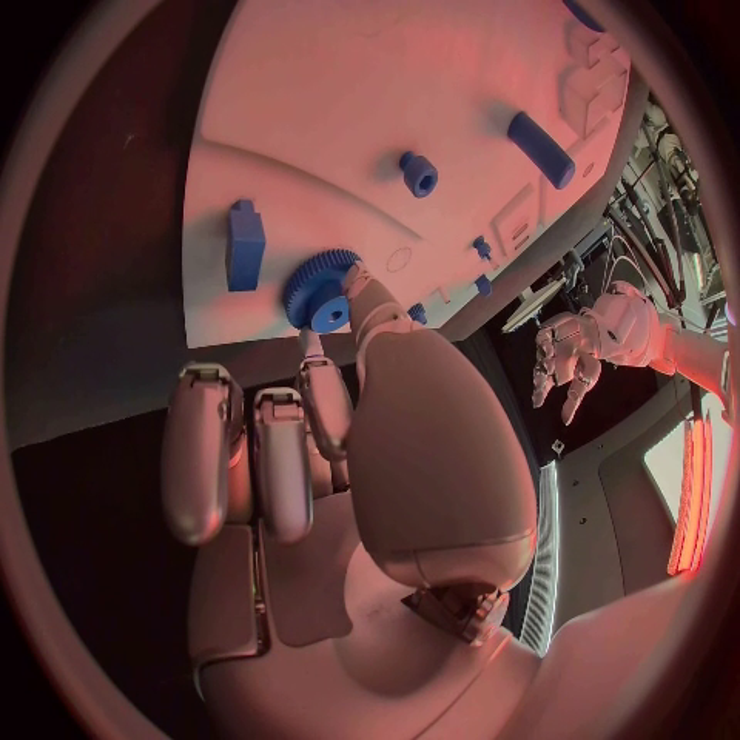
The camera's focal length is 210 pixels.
<question>What distance separates the blue block @ x=245, y=245 from the camera? In m, please.</question>
<answer>0.060 meters</answer>
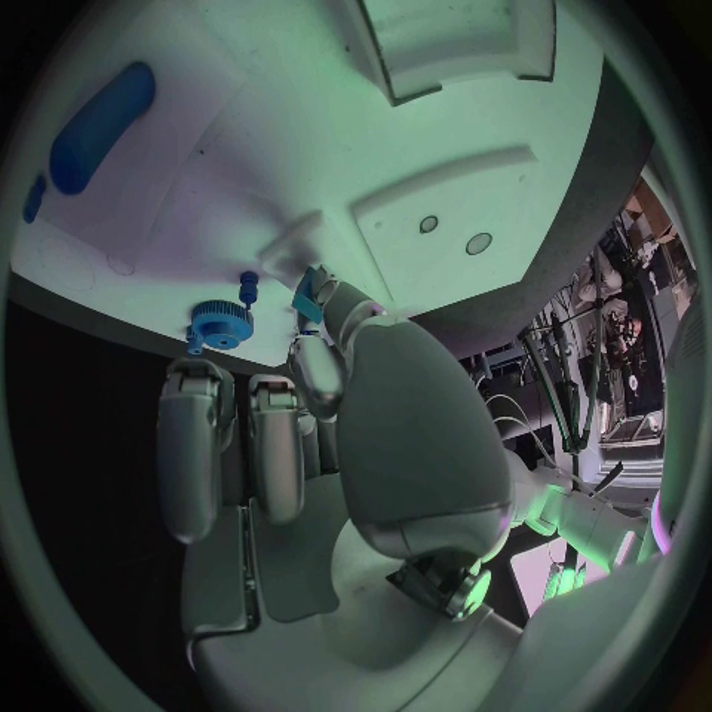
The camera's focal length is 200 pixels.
<question>What distance separates pixel x=226, y=169 from the camera? In m, please.</question>
<answer>0.065 meters</answer>
